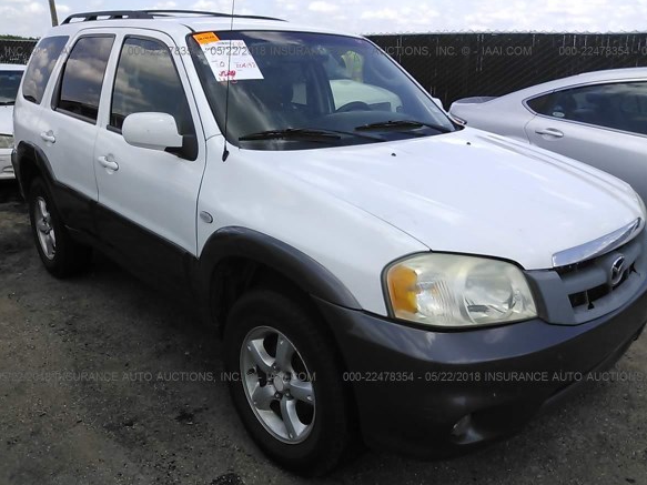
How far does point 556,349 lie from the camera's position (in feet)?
6.16

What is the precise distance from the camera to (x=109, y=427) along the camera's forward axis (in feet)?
8.90

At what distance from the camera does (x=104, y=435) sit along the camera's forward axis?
105 inches

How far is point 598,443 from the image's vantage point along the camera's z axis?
2536 millimetres

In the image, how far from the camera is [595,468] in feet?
7.81

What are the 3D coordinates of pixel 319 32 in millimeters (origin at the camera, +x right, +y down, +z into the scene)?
(-25, -1212, 3351)

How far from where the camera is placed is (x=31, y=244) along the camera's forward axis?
536 centimetres

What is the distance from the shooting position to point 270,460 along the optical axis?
245 cm

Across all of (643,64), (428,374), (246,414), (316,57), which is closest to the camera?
(428,374)

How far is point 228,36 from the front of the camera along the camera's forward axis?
115 inches

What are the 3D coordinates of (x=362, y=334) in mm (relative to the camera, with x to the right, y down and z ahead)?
(126, 298, 1869)

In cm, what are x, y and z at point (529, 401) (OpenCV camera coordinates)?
(68, 53, 190)

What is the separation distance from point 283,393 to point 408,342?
736 millimetres

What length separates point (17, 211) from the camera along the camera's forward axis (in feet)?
21.5

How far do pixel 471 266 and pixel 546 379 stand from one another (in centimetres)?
45

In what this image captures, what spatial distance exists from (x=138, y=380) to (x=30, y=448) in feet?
2.08

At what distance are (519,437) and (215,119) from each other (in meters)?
1.97

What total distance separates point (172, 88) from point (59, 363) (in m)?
1.68

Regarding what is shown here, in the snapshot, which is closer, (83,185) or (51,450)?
(51,450)

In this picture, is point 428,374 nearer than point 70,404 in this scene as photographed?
Yes

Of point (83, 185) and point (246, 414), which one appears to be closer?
point (246, 414)

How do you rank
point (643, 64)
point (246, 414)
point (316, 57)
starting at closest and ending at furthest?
point (246, 414), point (316, 57), point (643, 64)

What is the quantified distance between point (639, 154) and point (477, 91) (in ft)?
21.8
